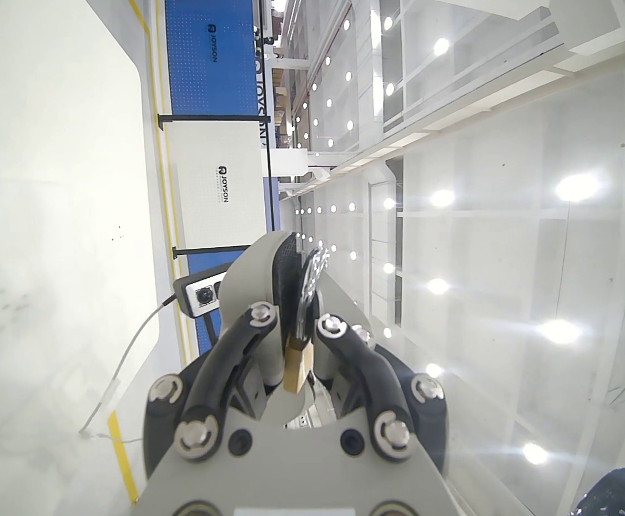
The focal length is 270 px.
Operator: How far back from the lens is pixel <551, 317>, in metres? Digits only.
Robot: 2.834
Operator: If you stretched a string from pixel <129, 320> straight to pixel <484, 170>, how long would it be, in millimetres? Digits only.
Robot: 4178
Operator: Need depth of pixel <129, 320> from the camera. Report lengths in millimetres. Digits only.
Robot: 454
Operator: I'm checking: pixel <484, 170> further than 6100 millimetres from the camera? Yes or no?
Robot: No.
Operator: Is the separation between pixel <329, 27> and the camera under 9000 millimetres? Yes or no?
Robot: Yes.
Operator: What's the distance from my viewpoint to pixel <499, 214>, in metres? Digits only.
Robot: 3.304
